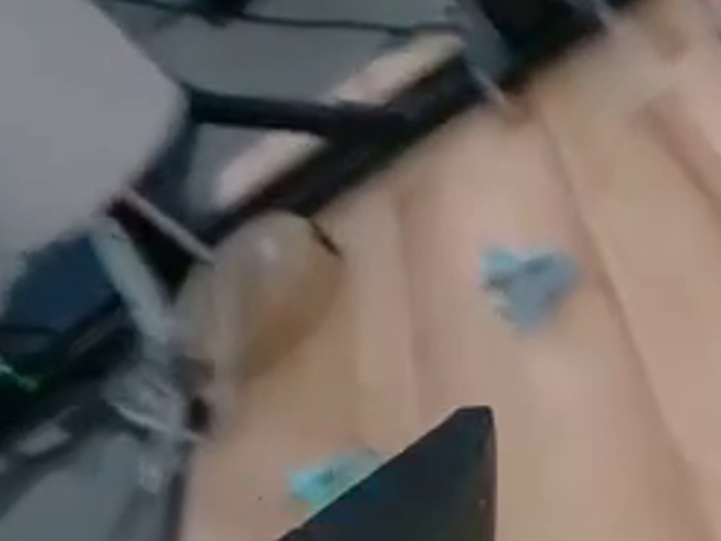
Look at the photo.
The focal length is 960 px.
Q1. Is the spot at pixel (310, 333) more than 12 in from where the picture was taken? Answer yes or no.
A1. yes

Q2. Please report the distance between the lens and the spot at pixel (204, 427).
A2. 73.6 cm

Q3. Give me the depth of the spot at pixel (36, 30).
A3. 61.3 cm

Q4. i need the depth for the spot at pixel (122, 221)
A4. 79.6 cm

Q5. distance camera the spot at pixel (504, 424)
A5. 53.4 cm

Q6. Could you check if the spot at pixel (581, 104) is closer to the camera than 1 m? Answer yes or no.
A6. yes

